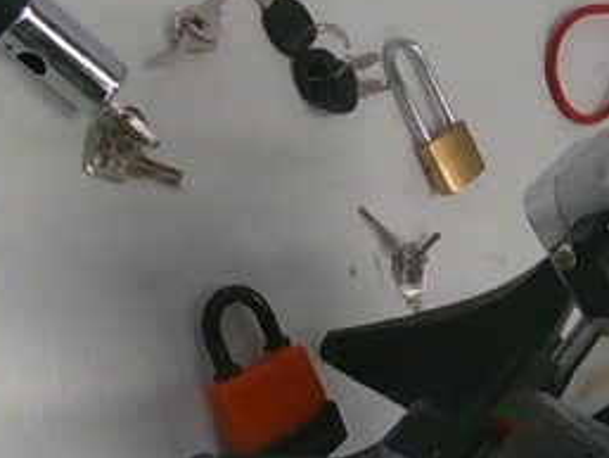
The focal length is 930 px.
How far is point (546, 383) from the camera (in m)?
0.24
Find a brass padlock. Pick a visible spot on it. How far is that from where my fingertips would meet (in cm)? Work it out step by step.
Where the fingertips would meet: pixel (233, 411), depth ≈ 14.9 cm
Brass padlock: pixel (451, 157), depth ≈ 42.5 cm
Forward = object depth - fingertip depth = 42.5 - 14.9 = 27.6 cm
Right of the fingertips ≈ 10.0 cm
Down from the fingertips ≈ -8.2 cm
Total distance = sqrt(forward^2 + right^2 + down^2) = sqrt(27.6^2 + 10.0^2 + (-8.2)^2) = 30.5 cm
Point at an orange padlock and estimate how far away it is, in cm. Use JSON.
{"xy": [271, 406], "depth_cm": 33.8}
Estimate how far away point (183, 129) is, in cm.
34.6
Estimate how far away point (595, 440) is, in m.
0.12
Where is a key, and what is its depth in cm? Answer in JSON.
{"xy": [287, 17], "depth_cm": 37.7}
